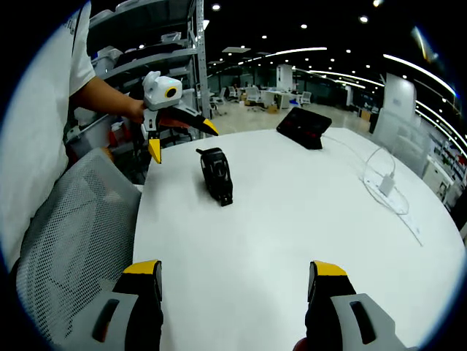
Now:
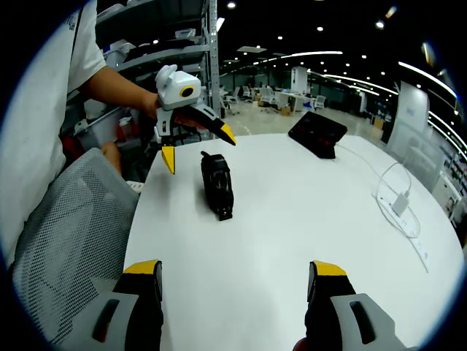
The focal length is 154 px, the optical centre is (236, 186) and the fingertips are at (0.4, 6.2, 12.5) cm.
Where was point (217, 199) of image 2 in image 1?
[218, 187]
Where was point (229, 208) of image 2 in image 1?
[229, 195]
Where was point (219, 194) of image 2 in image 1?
[219, 182]
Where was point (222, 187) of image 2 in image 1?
[222, 175]
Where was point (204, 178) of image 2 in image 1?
[204, 170]
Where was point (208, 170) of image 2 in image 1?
[208, 161]
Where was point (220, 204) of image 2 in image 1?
[221, 191]
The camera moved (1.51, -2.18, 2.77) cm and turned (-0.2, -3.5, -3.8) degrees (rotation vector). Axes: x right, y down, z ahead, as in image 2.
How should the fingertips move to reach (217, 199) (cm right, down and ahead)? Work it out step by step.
Same point in image 1: (218, 187)
Lens distortion: small
Corrected for the turn = (218, 187) rotated by (0.2, 3.5, 3.8) degrees = (227, 186)
Disparity in y = 186 − 199 = -13 px
Pixels from centre = 186 − 186 = 0 px
Depth = (focal length × move down − pixels from centre × move ahead) / disparity = (154 × (-2.18) − 0 × 2.77) / (-13) = (-335.72 − 0) / (-13) = -335.72 / (-13) = 25.8 cm
Right of the camera = (x − centre x) × depth / focal length = (217 − 236) × 25.8 / 154 = -3.2 cm
Down from the camera = (y − centre y) × depth / focal length = (199 − 186) × 25.8 / 154 = 2.2 cm
From the fingertips = (right, down, depth) − fingertips = (-3.2, 2.2, 25.8) − (0.4, 6.2, 12.5) = (-3.6, -4.0, 13.3) cm
Between the fingers? no
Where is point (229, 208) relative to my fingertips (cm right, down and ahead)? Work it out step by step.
Same point in image 1: (229, 195)
Lens distortion: small
Corrected for the turn = (229, 195) rotated by (0.2, 3.5, 3.8) degrees = (238, 194)
Disparity in y = 194 − 208 = -14 px
Pixels from centre = 194 − 186 = 8 px
Depth = (focal length × move down − pixels from centre × move ahead) / disparity = (154 × (-2.18) − 8 × 2.77) / (-14) = (-335.72 − 22.16) / (-14) = -357.88 / (-14) = 25.6 cm
Right of the camera = (x − centre x) × depth / focal length = (229 − 236) × 25.6 / 154 = -1.2 cm
Down from the camera = (y − centre y) × depth / focal length = (208 − 186) × 25.6 / 154 = 3.7 cm
From the fingertips = (right, down, depth) − fingertips = (-1.2, 3.7, 25.6) − (0.4, 6.2, 12.5) = (-1.6, -2.5, 13.1) cm
Between the fingers? no
